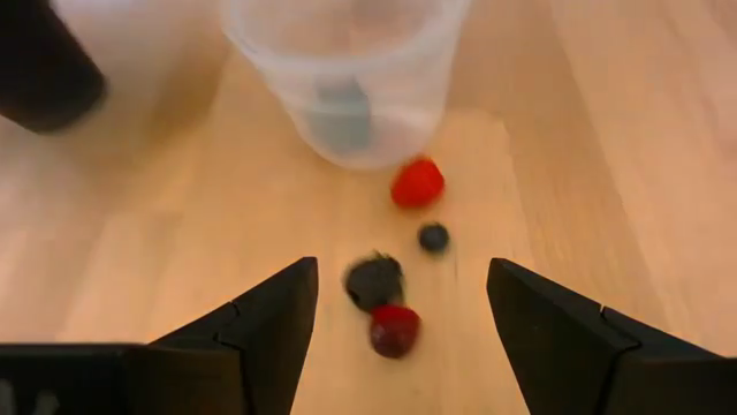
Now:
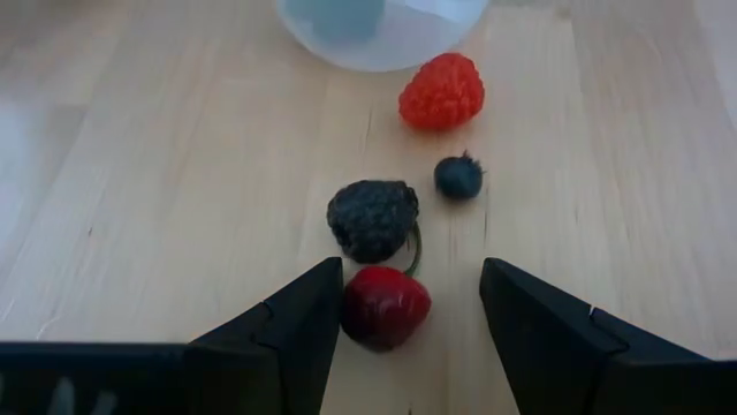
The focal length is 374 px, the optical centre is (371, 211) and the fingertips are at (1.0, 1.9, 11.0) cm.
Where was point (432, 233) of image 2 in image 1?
[420, 277]
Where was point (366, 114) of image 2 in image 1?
[368, 200]
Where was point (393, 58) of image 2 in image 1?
[382, 158]
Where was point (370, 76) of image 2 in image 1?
[368, 173]
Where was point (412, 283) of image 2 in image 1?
[409, 312]
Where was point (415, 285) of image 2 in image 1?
[411, 312]
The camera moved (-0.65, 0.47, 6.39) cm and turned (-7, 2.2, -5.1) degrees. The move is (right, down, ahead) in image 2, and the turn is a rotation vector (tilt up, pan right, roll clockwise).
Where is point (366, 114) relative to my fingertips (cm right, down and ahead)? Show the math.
Match in image 1: (368, 200)
Lens distortion: small
Without the rotation = (368, 200) rotated by (7, -2.2, 5.1) degrees = (357, 153)
Shift in y = 153 - 114 = 39 px
Pixels from centre = 153 - 211 = -58 px
Depth = (focal length * move down - pixels from centre * move ahead) / shift = (374 * 0.47 - (-58) * 6.39) / 39 = (175.78 - (-370.62)) / 39 = 546.4 / 39 = 14.0 cm
Right of the camera = (x - centre x) * depth / focal length = (366 - 371) * 14.0 / 374 = -0.2 cm
Down from the camera = (y - centre y) * depth / focal length = (114 - 211) * 14.0 / 374 = -3.6 cm
Offset = (right, down, depth) - fingertips = (-0.2, -3.6, 14.0) - (1.0, 1.9, 11.0) = (-1.2, -5.5, 3.0) cm
Between the fingers? no
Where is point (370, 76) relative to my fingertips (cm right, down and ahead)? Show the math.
Match in image 1: (368, 173)
Lens distortion: small
Without the rotation = (368, 173) rotated by (7, -2.2, 5.1) degrees = (359, 125)
Shift in y = 125 - 76 = 49 px
Pixels from centre = 125 - 211 = -86 px
Depth = (focal length * move down - pixels from centre * move ahead) / shift = (374 * 0.47 - (-86) * 6.39) / 49 = (175.78 - (-549.54)) / 49 = 725.32 / 49 = 14.8 cm
Right of the camera = (x - centre x) * depth / focal length = (370 - 371) * 14.8 / 374 = 0.0 cm
Down from the camera = (y - centre y) * depth / focal length = (76 - 211) * 14.8 / 374 = -5.3 cm
Offset = (right, down, depth) - fingertips = (0.0, -5.3, 14.8) - (1.0, 1.9, 11.0) = (-1.0, -7.2, 3.8) cm
Between the fingers? no
